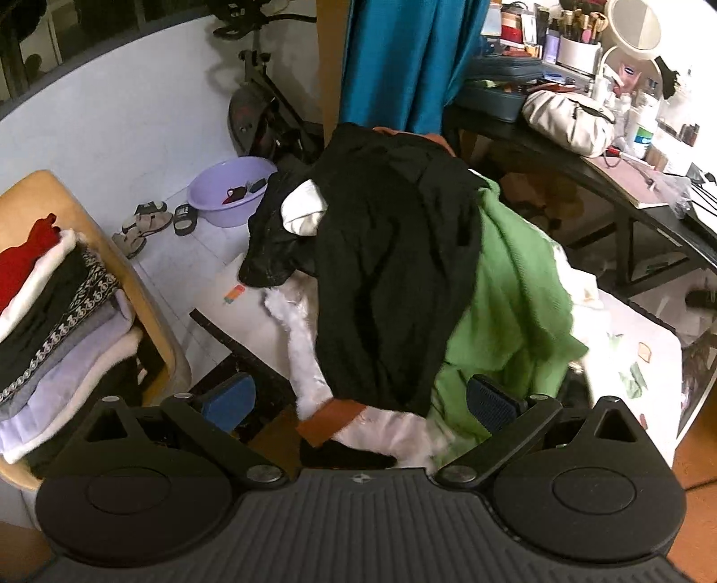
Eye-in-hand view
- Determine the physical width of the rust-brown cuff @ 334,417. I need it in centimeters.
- 3.7cm
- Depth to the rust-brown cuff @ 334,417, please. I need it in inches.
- 15.3in
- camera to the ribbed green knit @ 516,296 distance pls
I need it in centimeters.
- 31.8cm
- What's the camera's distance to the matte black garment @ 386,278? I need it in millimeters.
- 366mm
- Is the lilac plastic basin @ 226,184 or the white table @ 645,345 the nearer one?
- The white table
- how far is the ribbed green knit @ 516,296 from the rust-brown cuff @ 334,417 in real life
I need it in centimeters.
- 25.0cm
